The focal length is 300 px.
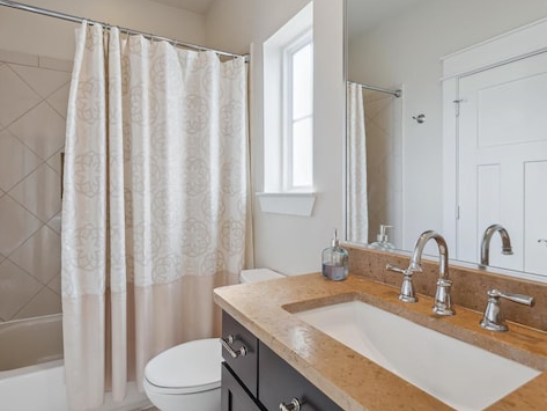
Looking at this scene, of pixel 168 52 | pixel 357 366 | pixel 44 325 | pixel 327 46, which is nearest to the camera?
pixel 357 366

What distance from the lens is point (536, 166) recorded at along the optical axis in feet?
2.42

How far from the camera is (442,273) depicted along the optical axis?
81 cm

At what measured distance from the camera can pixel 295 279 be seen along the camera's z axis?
1058mm

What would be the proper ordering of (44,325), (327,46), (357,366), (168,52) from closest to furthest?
(357,366) → (327,46) → (168,52) → (44,325)

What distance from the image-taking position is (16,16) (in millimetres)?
1727

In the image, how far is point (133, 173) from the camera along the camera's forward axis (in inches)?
56.3

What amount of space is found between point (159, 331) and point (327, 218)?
1079 millimetres

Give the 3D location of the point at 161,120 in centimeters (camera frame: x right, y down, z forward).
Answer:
(-60, -44, 151)

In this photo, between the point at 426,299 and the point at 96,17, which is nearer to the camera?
the point at 426,299

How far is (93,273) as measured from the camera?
4.40ft

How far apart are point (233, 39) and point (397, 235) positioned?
5.45 ft

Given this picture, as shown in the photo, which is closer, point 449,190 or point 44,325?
point 449,190

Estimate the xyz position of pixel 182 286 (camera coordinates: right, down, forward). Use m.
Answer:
(-0.53, 0.46, 1.68)

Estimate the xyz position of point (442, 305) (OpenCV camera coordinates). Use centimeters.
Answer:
(40, 24, 78)

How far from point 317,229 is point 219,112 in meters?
0.91

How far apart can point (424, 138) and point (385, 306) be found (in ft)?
1.70

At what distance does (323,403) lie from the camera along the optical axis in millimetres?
531

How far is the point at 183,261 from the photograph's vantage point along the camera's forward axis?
166 centimetres

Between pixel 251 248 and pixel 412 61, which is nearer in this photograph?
pixel 412 61

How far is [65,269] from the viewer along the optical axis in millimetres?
1281

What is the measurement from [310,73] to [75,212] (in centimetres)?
135

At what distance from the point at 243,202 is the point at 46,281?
145cm
